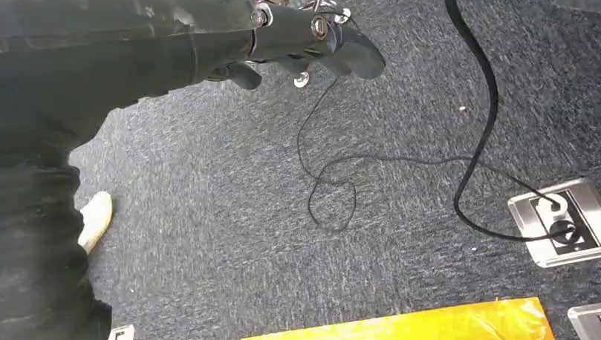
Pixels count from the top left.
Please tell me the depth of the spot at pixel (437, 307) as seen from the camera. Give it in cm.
57.2 cm

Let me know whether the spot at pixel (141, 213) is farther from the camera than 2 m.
no

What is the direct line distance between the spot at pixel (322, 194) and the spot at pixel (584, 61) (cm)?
56.2 cm

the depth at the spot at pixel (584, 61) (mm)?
580 mm

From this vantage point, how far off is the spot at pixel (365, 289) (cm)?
65.2 cm

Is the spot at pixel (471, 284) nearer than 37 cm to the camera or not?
no

